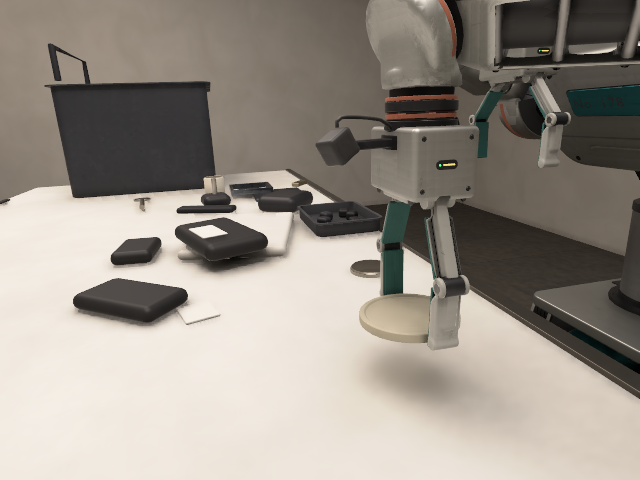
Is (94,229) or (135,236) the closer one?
(135,236)

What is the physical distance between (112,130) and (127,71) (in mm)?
2611

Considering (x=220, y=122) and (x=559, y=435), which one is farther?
(x=220, y=122)

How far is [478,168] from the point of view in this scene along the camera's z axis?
4273 mm

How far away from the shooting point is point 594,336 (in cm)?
82.9

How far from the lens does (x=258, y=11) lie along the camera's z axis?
394.8 cm

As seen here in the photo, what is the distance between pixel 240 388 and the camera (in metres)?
0.447

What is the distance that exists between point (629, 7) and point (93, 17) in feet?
14.319

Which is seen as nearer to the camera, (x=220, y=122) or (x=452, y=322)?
(x=452, y=322)

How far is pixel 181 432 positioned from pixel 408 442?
203 mm

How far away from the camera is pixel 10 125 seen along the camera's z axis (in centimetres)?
370.6

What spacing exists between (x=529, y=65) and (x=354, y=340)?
13.85 inches

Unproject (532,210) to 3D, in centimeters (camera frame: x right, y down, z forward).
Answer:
(179.9, -25.0, 360.1)

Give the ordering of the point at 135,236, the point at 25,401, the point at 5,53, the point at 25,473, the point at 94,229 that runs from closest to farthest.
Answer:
the point at 25,473
the point at 25,401
the point at 135,236
the point at 94,229
the point at 5,53

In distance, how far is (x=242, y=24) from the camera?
3.943 metres

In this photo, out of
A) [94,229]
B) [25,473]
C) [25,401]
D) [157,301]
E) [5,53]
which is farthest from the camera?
[5,53]

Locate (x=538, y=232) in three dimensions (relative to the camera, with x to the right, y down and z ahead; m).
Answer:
(1.763, -0.061, 3.432)

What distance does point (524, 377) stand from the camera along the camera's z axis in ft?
1.460

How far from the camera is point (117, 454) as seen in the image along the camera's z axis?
0.364 metres

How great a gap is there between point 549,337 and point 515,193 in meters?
3.623

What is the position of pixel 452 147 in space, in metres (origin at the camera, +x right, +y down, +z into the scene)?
(0.107, -0.074, 0.342)

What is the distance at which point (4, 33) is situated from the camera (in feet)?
11.572

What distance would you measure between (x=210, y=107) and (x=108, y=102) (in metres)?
2.580
